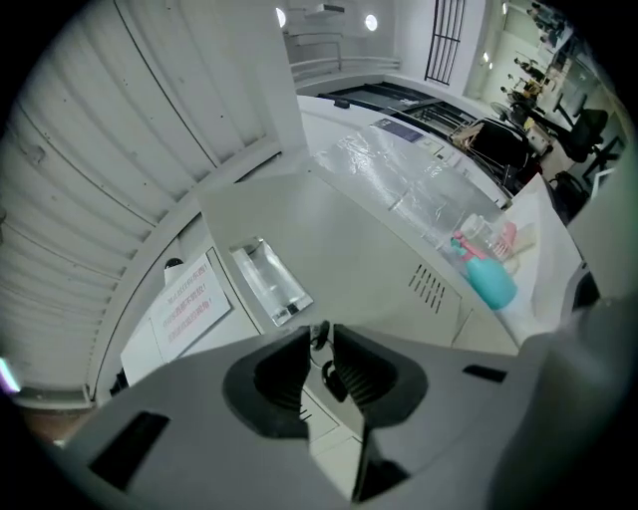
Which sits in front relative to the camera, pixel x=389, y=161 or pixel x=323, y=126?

Pixel x=389, y=161.

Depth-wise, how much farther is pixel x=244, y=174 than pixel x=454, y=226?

Around 72.5 cm, I think.

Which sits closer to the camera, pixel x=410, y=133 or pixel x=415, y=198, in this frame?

The closer one is pixel x=415, y=198.

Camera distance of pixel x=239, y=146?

Looks like 100.8 cm.

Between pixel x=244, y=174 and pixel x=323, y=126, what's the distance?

Somewhere around 95.0 cm.

